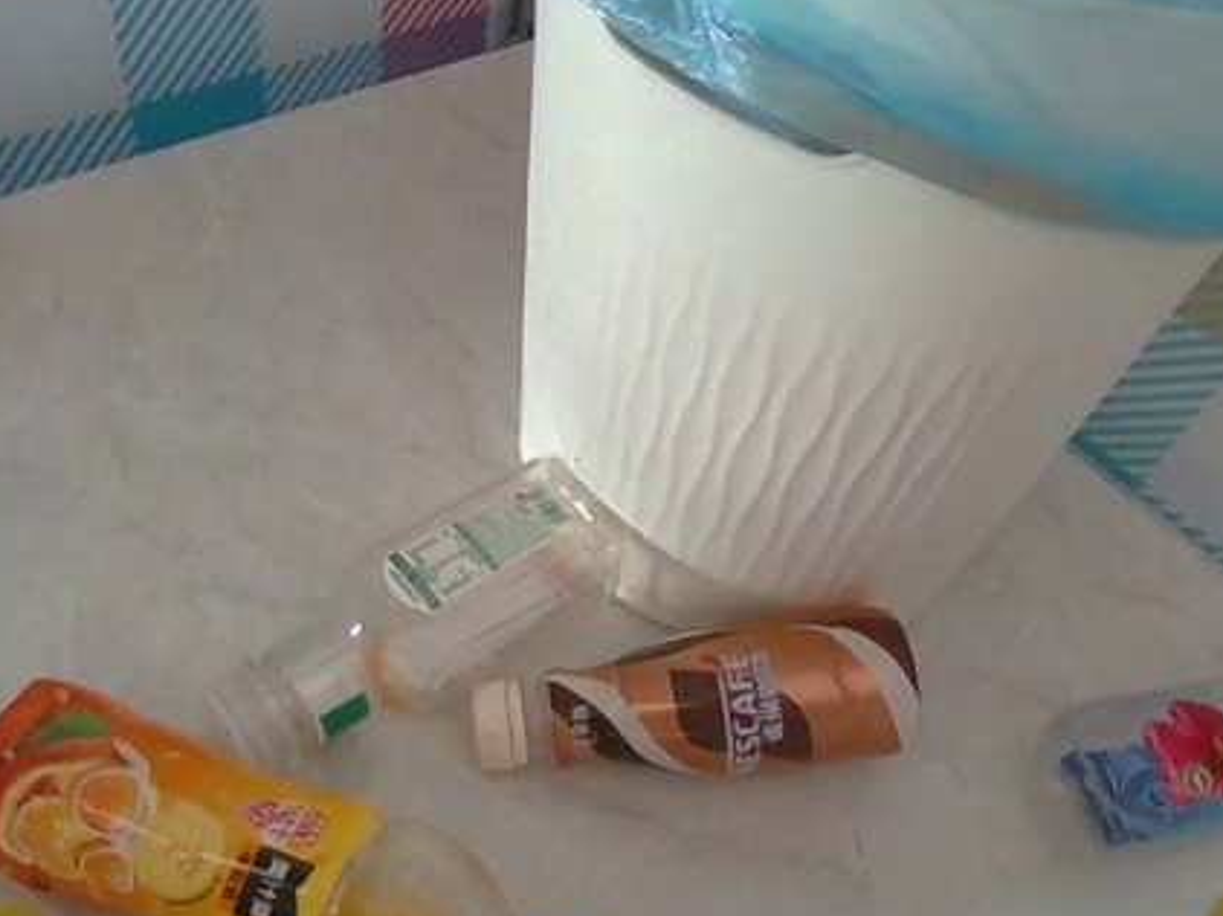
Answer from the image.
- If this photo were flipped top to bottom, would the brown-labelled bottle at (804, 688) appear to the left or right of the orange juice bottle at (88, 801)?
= right
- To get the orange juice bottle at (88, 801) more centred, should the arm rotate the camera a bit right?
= no
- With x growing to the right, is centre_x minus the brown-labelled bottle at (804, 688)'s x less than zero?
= yes
